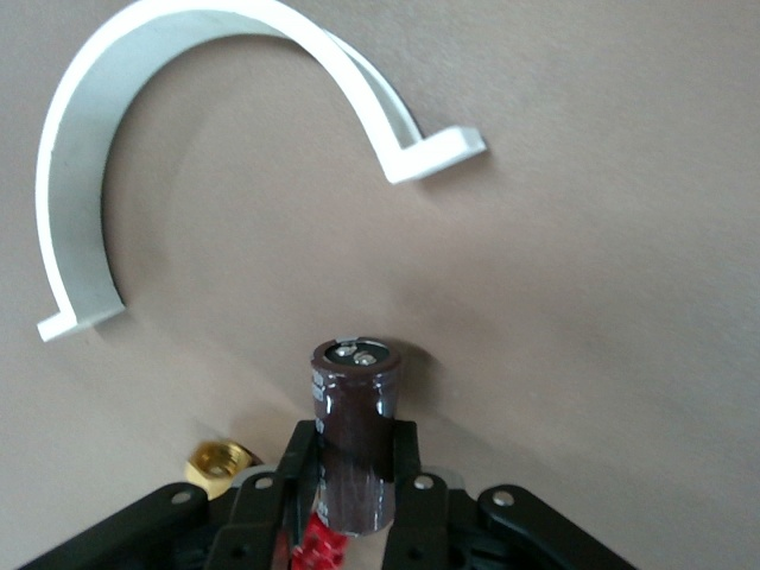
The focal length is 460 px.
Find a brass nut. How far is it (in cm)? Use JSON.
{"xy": [219, 464], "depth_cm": 19.5}
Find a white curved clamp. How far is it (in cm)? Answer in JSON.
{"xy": [71, 178], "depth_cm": 18.7}
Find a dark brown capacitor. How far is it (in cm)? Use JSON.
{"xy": [355, 381], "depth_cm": 13.8}
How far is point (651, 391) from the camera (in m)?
0.147
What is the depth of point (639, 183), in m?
0.136
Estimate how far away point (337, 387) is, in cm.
13.9
